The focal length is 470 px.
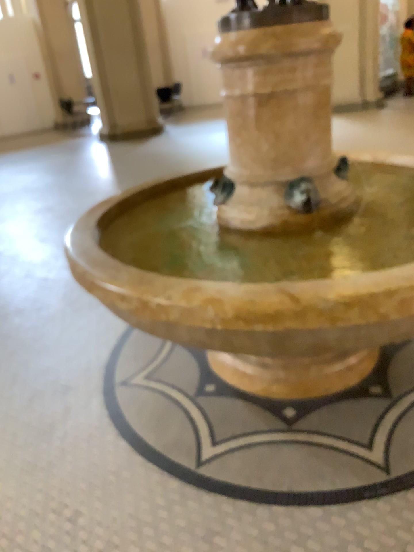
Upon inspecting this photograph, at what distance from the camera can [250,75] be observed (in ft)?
5.84

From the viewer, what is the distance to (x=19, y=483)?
6.12 feet

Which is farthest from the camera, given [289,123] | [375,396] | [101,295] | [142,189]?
[142,189]

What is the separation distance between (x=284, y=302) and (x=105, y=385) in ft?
4.47

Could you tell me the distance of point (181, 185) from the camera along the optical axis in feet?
9.39

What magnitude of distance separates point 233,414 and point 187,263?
70 centimetres

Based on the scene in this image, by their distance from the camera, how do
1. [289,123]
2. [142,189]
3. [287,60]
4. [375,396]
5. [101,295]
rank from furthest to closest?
[142,189] → [375,396] → [289,123] → [287,60] → [101,295]

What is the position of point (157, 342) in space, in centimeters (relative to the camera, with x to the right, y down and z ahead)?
(-29, 39, 268)

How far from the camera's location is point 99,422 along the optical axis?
83.8 inches

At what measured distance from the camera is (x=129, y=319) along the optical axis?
158cm

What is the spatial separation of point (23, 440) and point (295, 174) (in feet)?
5.41

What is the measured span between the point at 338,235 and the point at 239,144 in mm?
559

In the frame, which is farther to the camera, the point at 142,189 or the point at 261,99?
the point at 142,189

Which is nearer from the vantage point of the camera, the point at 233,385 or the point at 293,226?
the point at 293,226

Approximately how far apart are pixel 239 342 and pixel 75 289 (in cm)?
230

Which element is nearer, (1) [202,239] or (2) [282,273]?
(2) [282,273]

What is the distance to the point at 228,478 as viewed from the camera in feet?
5.77

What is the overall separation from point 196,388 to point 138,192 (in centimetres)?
114

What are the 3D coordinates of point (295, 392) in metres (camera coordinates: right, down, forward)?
(0.39, 0.53, 2.11)

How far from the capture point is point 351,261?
1.78 meters

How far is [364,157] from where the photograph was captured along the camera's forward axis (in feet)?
9.13

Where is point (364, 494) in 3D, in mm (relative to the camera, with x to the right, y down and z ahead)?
(543, 761, 1629)

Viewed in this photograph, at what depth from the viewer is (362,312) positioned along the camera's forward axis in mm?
1311
